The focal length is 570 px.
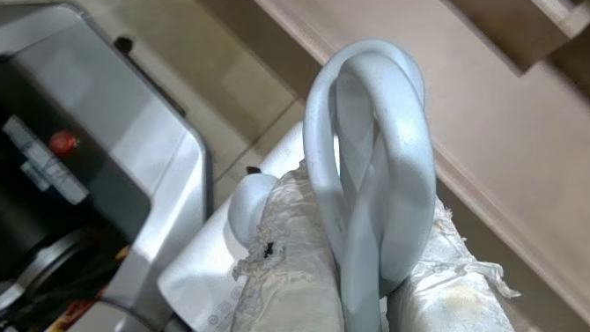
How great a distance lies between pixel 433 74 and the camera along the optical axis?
0.61 metres

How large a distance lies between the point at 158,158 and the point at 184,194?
51 mm

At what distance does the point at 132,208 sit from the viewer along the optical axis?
652 millimetres

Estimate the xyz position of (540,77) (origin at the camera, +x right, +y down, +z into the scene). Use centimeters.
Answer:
(26.0, -9.4, 60.6)

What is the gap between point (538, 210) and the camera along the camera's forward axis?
0.60m

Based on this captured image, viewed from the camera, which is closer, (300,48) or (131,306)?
(300,48)

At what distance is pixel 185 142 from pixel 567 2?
16.57 inches

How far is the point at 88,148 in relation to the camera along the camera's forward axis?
656 mm

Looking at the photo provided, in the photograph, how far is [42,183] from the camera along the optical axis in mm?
653

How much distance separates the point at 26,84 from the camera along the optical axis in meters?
0.66

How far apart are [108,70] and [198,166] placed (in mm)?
148

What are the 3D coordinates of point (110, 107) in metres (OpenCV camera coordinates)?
(-0.211, -0.065, 0.663)

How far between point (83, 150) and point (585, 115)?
0.55 meters

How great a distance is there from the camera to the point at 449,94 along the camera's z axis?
1.983 feet

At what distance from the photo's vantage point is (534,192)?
60.0cm

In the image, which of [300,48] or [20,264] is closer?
[300,48]
